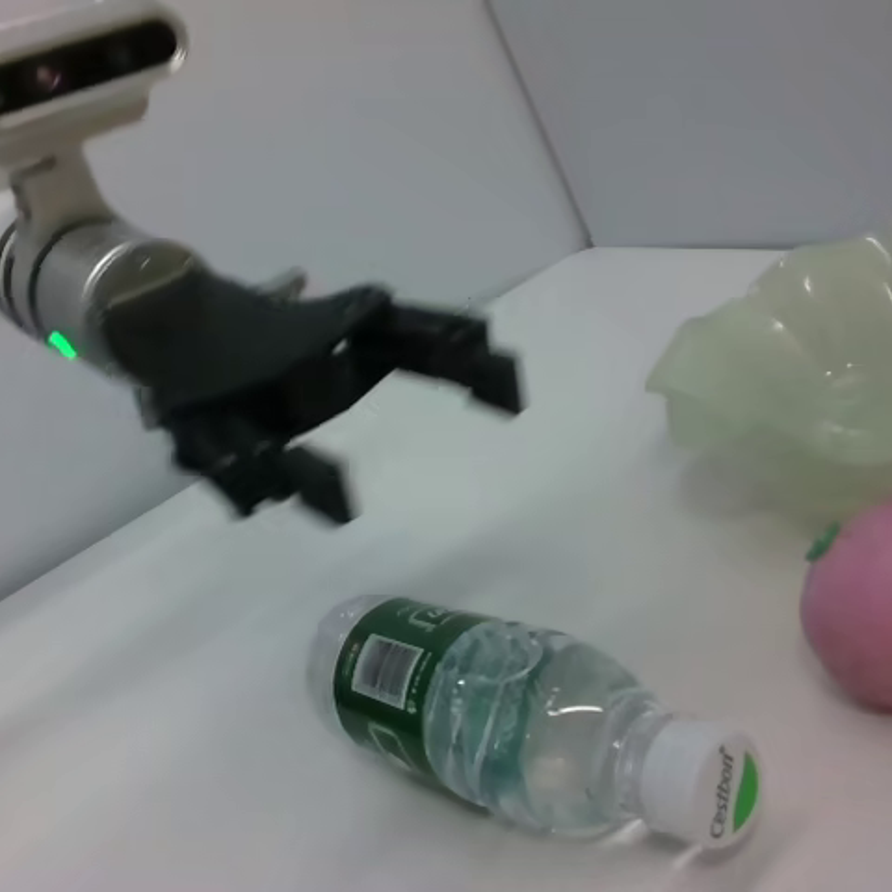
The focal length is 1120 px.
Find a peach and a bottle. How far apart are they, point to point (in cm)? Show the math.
Peach: pixel (878, 604), depth ≈ 31.9 cm
Bottle: pixel (534, 725), depth ≈ 33.6 cm
Difference in the image plane ≈ 10.1 cm
Depth difference = 33.6 - 31.9 = 1.7 cm
Distance = √(difference in the image plane² + depth difference²) = √(10.1² + 1.7²) = 10.2 cm
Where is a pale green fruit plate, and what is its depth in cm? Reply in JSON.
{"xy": [833, 361], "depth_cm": 52.3}
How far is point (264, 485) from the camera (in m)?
0.324
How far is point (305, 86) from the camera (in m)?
0.843
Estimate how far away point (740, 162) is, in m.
0.706
